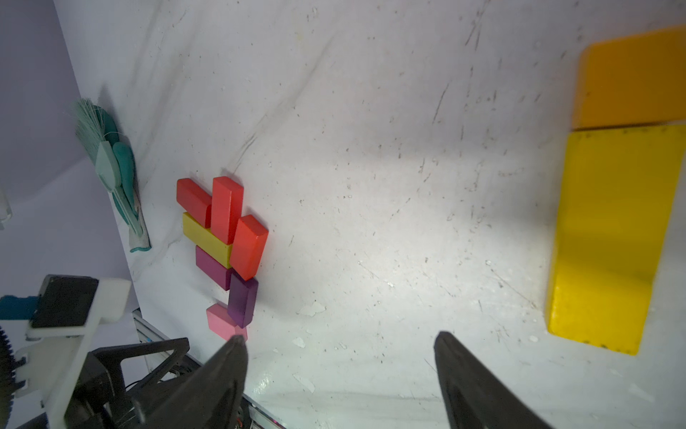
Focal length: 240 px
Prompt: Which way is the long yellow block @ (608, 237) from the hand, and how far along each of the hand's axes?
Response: right: 112 millimetres, up: 33 millimetres, forward: 23 millimetres

